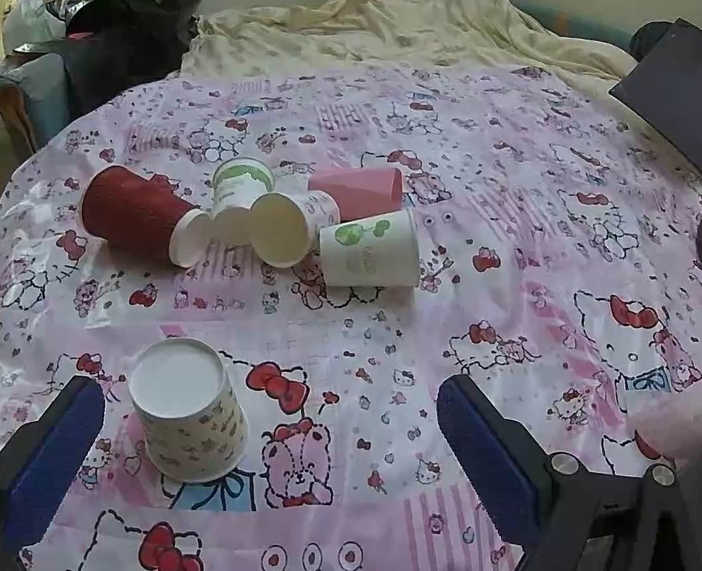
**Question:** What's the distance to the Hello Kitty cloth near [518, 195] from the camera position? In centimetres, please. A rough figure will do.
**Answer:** ~46 cm

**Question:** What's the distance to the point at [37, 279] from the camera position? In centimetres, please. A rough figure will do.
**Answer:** ~33 cm

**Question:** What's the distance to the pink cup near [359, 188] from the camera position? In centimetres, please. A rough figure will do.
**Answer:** ~41 cm

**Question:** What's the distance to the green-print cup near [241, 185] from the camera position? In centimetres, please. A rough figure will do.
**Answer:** ~39 cm

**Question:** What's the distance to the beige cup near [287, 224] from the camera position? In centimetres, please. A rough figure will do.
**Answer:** ~35 cm

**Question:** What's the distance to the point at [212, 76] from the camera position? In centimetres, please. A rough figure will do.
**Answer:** ~91 cm

